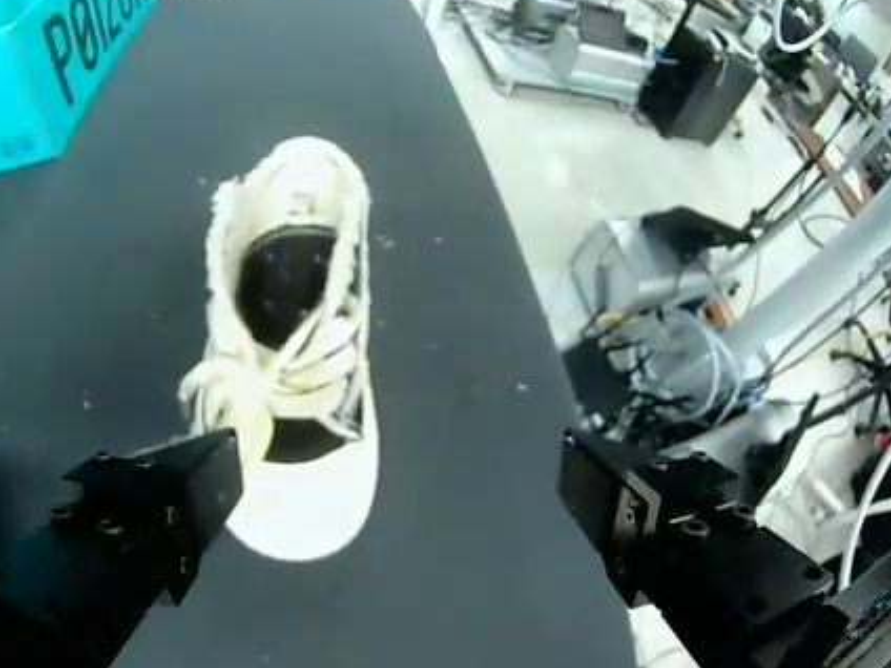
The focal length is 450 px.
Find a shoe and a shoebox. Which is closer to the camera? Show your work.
Shoe: pixel (282, 374), depth: about 18.4 cm
Shoebox: pixel (80, 9), depth: about 32.2 cm
Comparison: 18.4 < 32.2
Closer to the camera: shoe
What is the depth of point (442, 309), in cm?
30.5
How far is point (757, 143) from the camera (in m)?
2.266
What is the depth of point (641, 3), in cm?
245.7
